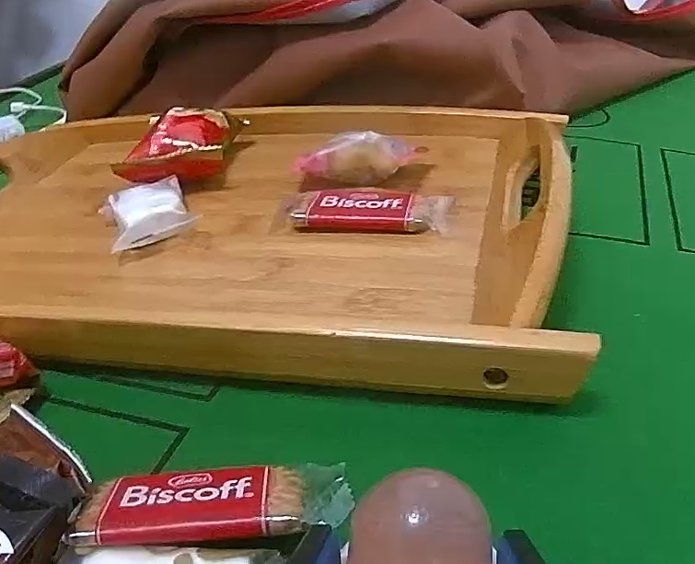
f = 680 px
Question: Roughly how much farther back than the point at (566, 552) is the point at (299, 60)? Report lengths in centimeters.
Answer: around 26.7 centimeters

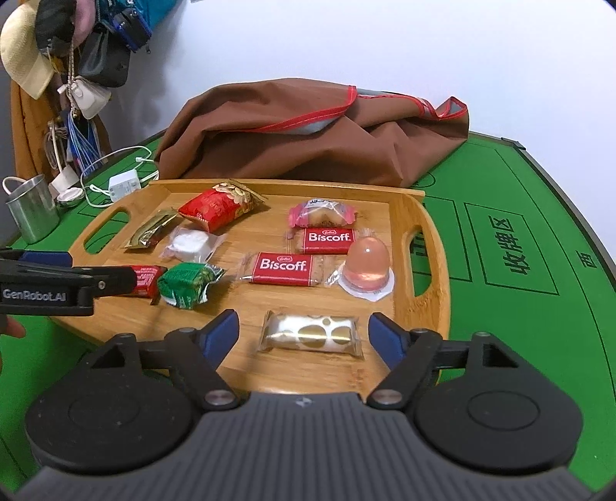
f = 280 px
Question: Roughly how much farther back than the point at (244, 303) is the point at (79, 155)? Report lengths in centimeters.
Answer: around 42.3 centimeters

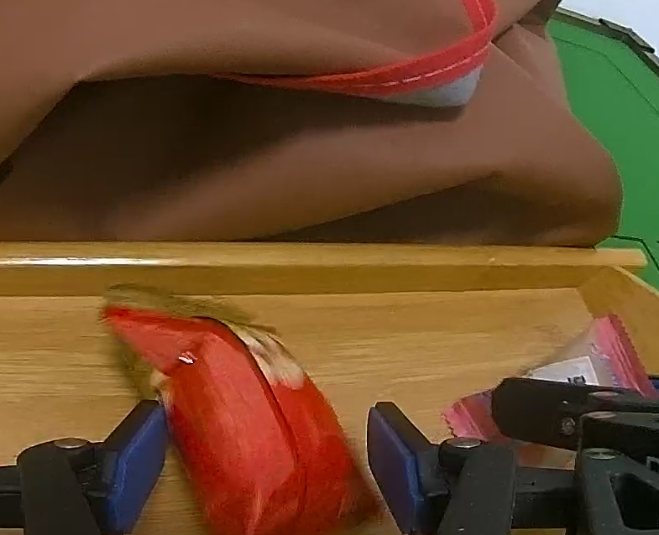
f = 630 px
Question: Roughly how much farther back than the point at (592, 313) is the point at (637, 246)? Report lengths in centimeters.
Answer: around 7.4 centimeters

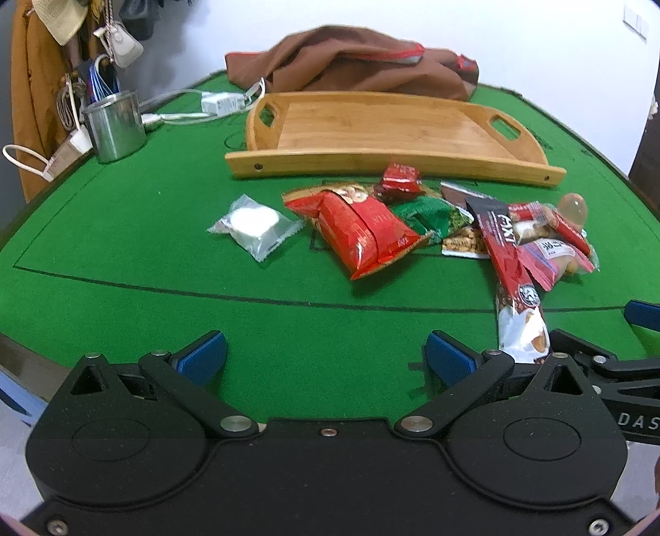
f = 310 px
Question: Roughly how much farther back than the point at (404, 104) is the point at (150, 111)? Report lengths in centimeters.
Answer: around 7.6 centimeters

